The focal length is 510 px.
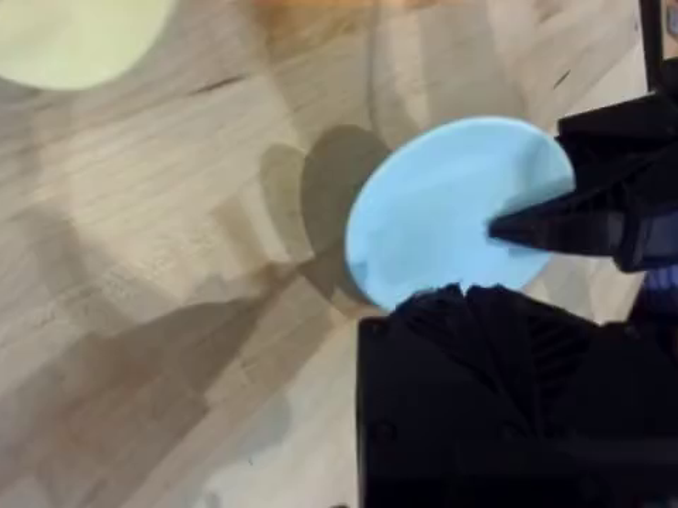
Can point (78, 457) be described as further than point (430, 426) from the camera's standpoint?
Yes

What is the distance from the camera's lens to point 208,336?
0.717 ft

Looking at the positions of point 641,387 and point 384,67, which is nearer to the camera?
point 641,387

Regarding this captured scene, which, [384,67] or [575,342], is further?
[384,67]

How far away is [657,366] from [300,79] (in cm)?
19.2

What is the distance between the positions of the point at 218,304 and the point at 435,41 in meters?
0.229

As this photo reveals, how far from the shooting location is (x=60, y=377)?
0.581ft

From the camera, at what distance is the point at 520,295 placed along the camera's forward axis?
0.177 metres

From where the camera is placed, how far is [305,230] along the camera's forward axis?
25.8cm

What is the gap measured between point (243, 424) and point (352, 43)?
20.2 centimetres

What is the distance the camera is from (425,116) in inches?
13.05

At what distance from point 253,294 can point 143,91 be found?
95 mm

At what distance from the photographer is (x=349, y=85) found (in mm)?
278

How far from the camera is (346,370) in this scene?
0.283 metres

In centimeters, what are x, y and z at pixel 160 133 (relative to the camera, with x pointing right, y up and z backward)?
(-6.9, 4.6, -19.9)

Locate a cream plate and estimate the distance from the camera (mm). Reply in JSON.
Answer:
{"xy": [67, 34], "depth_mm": 117}

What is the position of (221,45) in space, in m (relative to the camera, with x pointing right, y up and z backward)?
(-0.049, 0.087, -0.217)

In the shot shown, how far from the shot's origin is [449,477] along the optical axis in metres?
0.107
